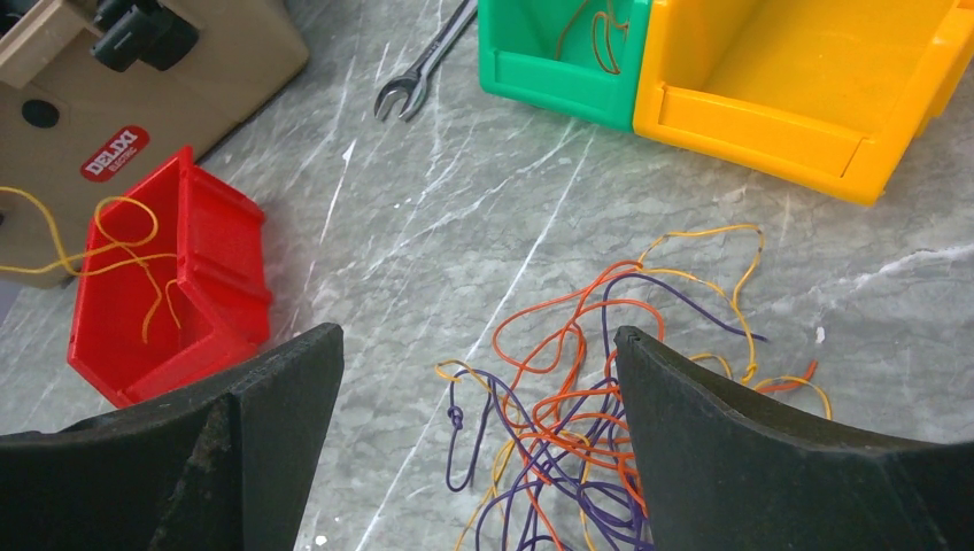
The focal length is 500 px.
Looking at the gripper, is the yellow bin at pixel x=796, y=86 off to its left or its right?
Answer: right
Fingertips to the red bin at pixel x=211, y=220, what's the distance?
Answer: 321 mm
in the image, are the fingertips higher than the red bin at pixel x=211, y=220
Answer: no
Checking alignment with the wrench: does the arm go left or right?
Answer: left
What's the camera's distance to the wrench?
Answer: 422 mm
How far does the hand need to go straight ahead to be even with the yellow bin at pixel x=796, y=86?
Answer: 173 mm
